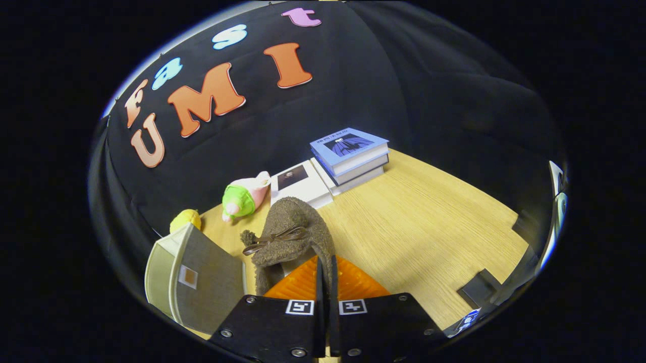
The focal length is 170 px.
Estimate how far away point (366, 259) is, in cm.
25.1
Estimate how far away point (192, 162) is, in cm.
58.5
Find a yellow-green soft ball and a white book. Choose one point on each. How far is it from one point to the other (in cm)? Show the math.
Yellow-green soft ball: at (187, 216), depth ≈ 45.2 cm
White book: at (297, 183), depth ≈ 48.9 cm
Gap across the image ≈ 46.4 cm
Depth gap = 48.9 - 45.2 = 3.7 cm
Straight-line distance = sqrt(gap across the image^2 + depth gap^2) = sqrt(46.4^2 + 3.7^2) = 46.5 cm
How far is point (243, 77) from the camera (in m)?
0.490
